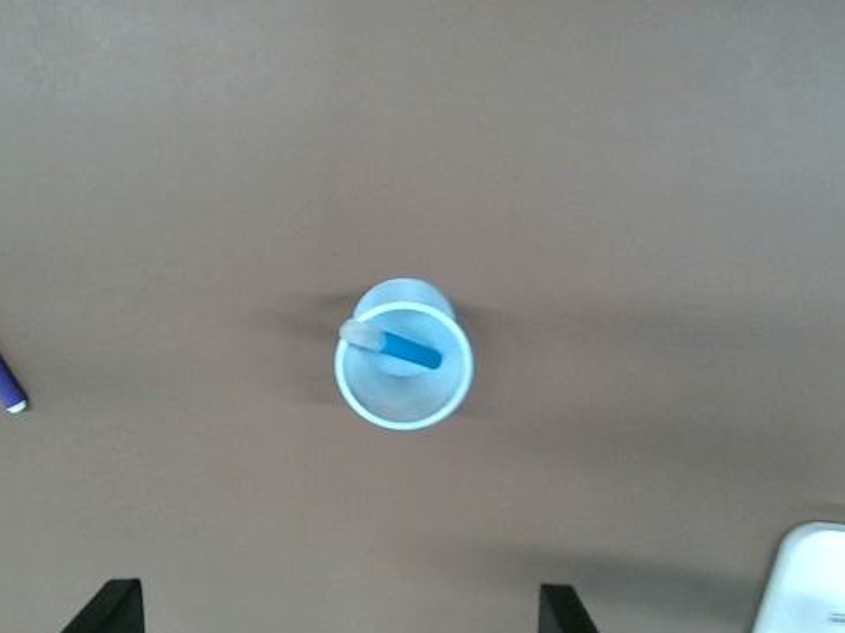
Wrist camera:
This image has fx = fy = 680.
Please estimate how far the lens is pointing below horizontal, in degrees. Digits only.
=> 76
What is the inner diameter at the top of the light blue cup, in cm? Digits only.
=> 8.4
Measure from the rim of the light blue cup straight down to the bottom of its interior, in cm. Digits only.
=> 9.0
